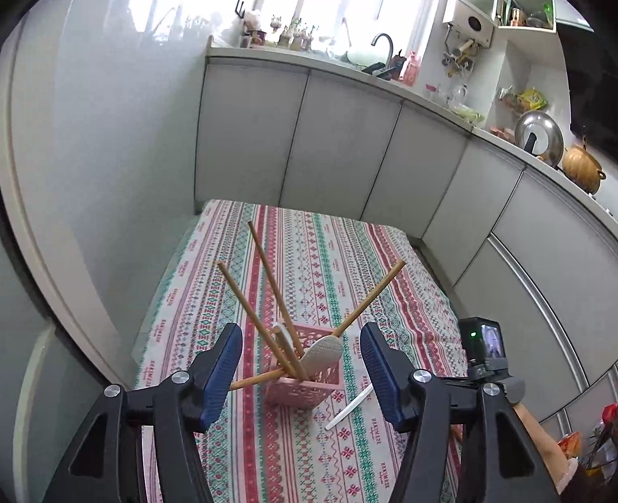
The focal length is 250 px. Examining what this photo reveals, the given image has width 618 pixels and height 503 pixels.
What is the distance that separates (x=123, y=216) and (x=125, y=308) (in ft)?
0.778

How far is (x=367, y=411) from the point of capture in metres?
0.299

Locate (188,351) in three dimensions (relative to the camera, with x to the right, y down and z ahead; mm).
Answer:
(-171, 140, 303)

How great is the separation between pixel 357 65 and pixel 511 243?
117.3 cm

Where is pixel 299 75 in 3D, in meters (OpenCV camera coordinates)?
(-0.032, -0.679, 0.782)

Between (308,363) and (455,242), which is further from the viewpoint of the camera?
(455,242)

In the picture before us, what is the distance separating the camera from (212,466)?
0.191m

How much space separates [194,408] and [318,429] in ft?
0.903

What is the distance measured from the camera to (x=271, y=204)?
1.127 m

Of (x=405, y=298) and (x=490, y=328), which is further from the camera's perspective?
(x=405, y=298)

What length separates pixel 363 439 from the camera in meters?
0.263

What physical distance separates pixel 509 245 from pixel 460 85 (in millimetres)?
1194

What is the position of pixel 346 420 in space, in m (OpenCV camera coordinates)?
(0.053, 0.231, 0.283)

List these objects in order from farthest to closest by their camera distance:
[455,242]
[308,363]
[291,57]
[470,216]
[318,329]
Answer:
[455,242]
[470,216]
[291,57]
[318,329]
[308,363]

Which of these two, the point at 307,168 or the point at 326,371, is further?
the point at 307,168

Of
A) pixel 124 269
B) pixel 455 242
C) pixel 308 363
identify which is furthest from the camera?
pixel 455 242

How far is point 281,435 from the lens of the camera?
0.249 metres

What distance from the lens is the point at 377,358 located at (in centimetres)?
9.5

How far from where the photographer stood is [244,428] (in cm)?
24.4

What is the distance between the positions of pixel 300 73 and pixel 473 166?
86.5cm

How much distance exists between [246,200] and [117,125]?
0.768 m

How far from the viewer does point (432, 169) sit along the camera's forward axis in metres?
1.062

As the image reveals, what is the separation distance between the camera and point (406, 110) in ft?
2.906
